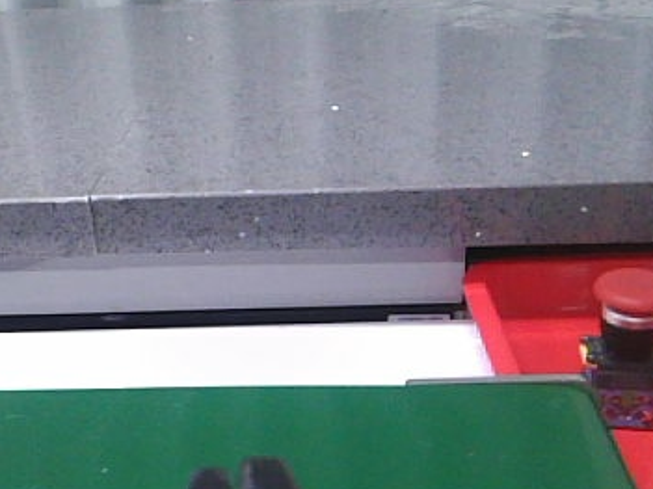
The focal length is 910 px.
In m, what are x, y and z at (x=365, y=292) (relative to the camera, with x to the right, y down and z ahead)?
(0.025, 0.031, 0.587)

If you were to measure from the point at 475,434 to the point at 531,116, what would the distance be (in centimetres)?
33.1

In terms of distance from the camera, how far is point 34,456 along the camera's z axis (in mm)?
354

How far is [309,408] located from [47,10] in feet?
2.849

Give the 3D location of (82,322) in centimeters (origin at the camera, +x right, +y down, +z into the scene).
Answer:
(-16.0, 5.1, 59.0)

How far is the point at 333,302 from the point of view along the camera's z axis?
0.591m

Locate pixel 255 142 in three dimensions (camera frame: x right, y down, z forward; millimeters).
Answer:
(-47, -69, 616)

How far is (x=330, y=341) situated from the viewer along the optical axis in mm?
567

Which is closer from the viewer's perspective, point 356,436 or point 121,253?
point 356,436

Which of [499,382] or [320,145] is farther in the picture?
[320,145]

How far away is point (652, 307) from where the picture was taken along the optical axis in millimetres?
445

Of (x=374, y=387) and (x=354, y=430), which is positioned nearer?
(x=354, y=430)

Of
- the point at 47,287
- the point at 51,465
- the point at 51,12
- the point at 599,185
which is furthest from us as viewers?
the point at 51,12

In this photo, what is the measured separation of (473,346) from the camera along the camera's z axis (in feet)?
1.830

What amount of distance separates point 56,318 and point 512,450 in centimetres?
34.2

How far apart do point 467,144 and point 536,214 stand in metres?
0.080

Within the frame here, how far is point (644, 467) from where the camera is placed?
45.1cm

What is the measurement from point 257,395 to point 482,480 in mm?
101

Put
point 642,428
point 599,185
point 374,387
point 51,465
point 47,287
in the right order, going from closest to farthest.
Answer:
point 51,465, point 374,387, point 642,428, point 599,185, point 47,287

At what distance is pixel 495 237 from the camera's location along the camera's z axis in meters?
0.549

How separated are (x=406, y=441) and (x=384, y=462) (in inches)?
0.62

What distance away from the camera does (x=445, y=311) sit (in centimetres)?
59.6

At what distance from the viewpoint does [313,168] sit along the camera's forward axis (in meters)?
0.569
